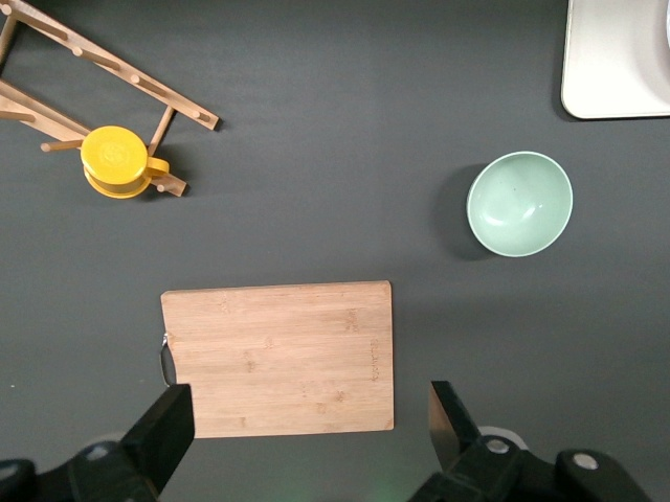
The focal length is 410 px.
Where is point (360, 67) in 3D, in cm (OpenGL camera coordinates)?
(2.9, 24.5, -52.7)

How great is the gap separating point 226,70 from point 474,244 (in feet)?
1.350

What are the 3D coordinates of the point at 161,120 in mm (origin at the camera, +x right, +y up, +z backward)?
(-232, 177, -531)

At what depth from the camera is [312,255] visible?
1.906 ft

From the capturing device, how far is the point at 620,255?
58.2 centimetres

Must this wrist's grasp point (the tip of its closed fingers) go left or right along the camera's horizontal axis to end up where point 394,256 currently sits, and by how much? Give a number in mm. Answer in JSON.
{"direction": "right", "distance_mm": 90}

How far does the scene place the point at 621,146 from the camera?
0.549m

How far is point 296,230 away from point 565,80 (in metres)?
0.408

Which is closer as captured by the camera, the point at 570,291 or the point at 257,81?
the point at 257,81

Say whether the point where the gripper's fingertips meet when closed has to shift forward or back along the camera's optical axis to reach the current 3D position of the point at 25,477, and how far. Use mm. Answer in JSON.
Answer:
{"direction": "back", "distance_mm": 68}

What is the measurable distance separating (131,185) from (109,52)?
0.627 ft

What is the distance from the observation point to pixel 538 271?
58.7cm

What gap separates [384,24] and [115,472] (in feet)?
1.827

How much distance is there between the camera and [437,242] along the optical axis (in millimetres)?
577

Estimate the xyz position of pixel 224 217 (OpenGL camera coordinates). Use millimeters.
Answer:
(-159, 54, -568)

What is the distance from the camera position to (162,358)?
61.2 cm

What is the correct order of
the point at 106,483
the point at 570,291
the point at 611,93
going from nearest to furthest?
the point at 106,483
the point at 611,93
the point at 570,291

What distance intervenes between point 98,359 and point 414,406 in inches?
19.30

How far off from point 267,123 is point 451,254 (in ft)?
1.028

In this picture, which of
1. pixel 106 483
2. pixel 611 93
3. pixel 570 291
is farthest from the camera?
pixel 570 291

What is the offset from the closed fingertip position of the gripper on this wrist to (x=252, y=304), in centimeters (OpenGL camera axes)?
(-11.2, -0.9, -41.8)

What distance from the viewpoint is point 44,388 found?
2.046 feet

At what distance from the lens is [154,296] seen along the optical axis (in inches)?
23.34

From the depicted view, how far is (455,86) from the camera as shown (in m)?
0.532

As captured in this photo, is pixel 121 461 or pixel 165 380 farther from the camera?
pixel 165 380

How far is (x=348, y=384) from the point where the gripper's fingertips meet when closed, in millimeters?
465

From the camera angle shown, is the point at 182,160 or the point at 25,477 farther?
the point at 182,160
